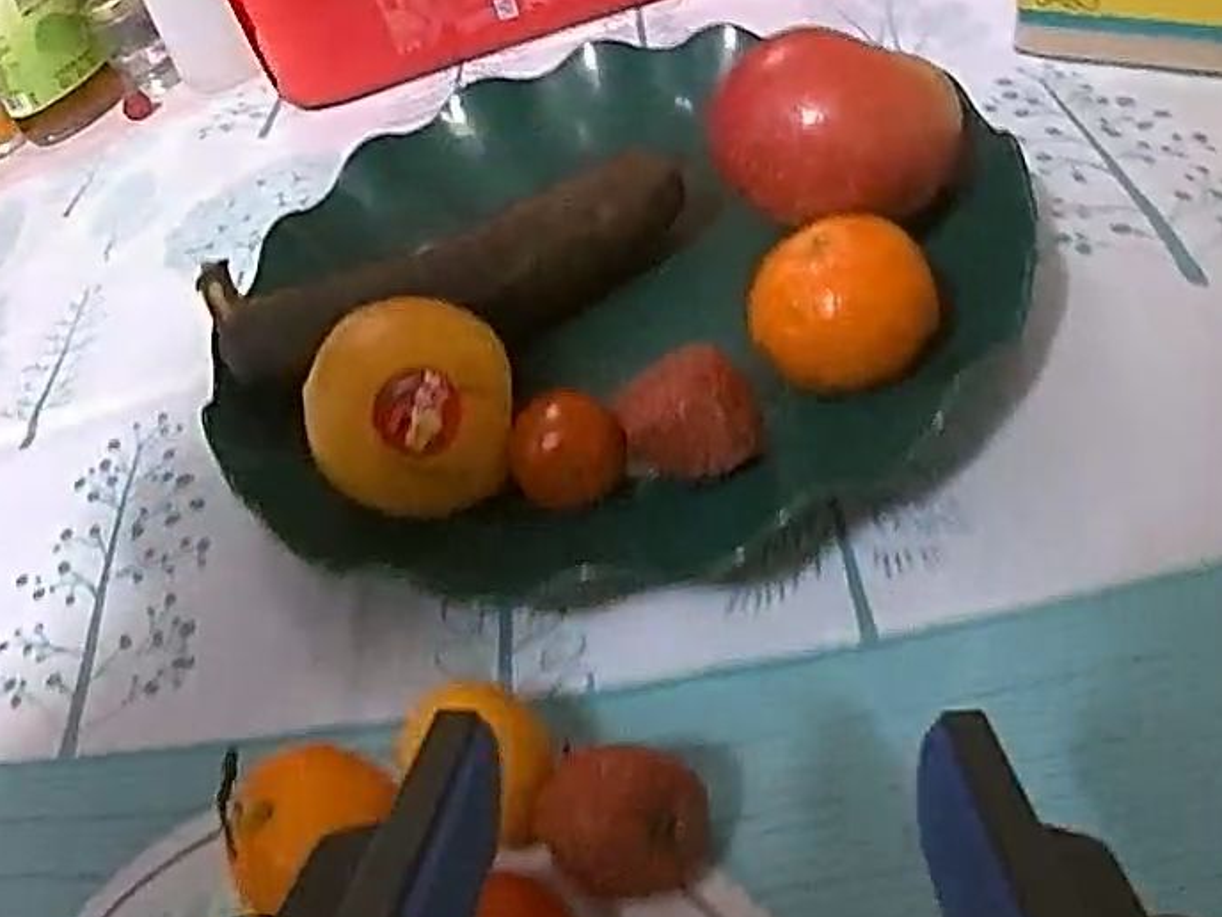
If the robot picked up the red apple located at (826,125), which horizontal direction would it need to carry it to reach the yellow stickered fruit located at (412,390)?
left
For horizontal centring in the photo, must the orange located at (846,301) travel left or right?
left
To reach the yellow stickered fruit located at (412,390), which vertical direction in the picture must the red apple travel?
down
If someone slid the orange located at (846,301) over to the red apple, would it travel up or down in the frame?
up
